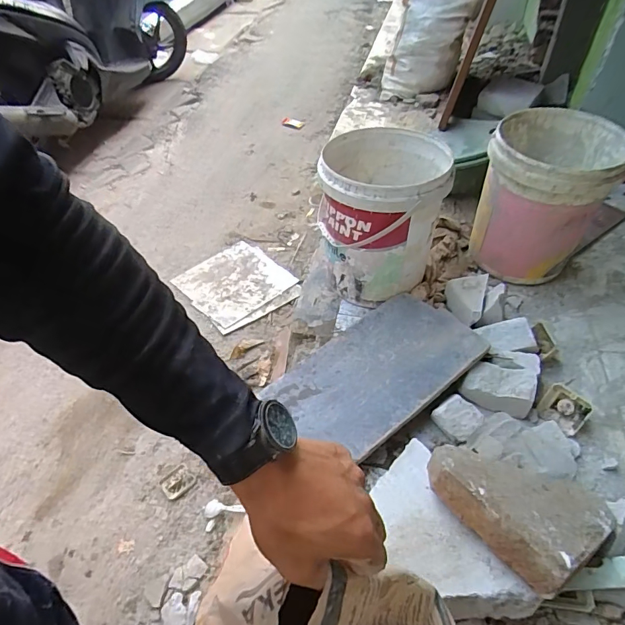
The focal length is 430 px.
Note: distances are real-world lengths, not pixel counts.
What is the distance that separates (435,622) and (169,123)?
243.9 cm

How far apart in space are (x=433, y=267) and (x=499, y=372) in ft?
1.36

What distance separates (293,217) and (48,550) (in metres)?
1.28

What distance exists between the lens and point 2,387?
45.89 inches

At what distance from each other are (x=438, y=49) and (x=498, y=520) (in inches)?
86.70

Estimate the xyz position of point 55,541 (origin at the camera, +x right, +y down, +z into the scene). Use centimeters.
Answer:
(-52.9, 47.1, 89.3)

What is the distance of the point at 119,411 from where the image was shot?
1.12 m

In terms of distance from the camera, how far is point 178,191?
6.123ft

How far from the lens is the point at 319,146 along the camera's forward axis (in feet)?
6.80

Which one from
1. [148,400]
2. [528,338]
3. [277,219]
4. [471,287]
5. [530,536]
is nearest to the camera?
[148,400]

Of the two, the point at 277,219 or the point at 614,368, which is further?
the point at 277,219

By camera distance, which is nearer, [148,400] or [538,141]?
[148,400]

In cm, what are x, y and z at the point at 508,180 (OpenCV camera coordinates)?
(49.1, -33.0, 108.8)

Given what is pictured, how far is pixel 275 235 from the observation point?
162.0 cm

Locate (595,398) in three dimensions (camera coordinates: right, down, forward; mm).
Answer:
(652, 199, 1000)

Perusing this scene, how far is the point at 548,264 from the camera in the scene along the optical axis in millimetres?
1212

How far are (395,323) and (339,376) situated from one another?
20.3cm

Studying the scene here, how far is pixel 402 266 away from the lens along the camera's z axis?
108.7 cm

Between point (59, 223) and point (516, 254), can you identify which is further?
point (516, 254)

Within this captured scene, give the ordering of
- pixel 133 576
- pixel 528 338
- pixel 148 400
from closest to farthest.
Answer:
pixel 148 400
pixel 133 576
pixel 528 338

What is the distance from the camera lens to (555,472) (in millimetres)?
831

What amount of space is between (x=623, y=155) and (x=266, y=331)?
1.06 m

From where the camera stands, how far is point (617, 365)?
107.3 cm
